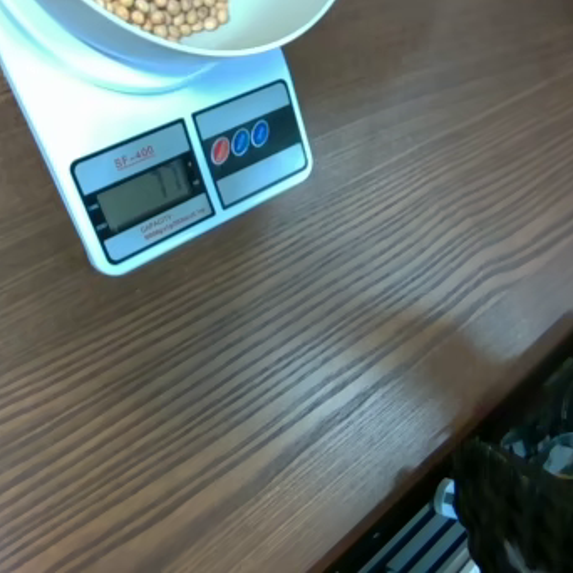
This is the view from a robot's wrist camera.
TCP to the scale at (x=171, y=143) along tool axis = 8 in
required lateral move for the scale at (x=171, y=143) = Left
